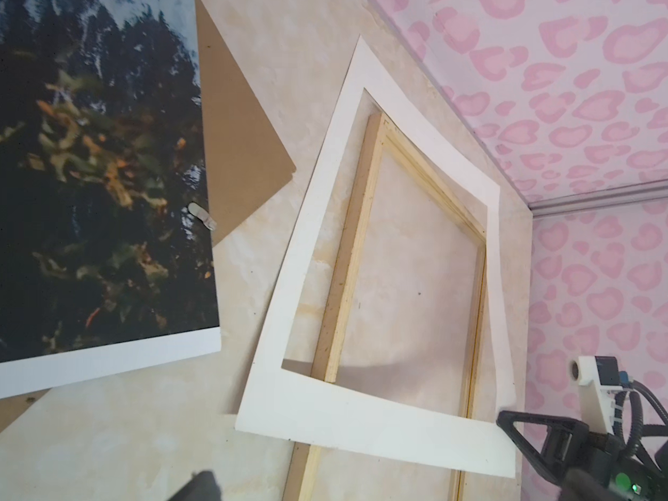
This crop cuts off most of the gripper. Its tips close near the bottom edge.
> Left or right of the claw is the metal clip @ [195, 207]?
left
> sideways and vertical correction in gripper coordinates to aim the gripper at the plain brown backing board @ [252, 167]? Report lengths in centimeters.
left by 10.7; up by 3.6
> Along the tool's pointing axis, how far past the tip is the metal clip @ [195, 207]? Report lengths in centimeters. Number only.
19.5
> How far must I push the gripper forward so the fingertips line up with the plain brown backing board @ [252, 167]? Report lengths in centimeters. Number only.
24.6
